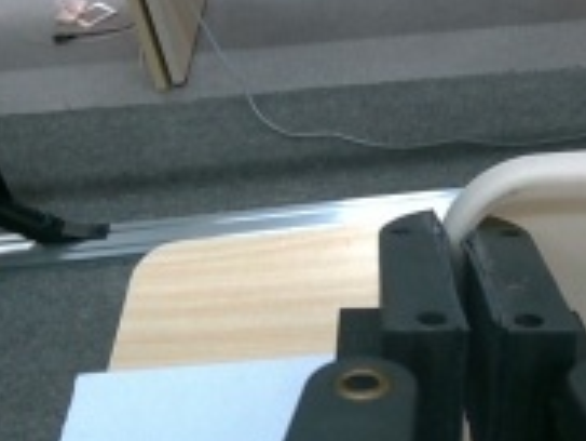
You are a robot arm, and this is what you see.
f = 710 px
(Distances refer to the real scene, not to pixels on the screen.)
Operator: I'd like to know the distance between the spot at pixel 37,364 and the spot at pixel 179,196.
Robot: Roughly 42cm
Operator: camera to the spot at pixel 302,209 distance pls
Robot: Roughly 134cm
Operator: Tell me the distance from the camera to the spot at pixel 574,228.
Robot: Roughly 12cm
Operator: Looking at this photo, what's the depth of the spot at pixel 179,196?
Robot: Roughly 143cm
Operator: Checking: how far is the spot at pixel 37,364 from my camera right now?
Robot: Roughly 117cm
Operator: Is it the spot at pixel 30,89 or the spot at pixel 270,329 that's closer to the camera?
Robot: The spot at pixel 270,329
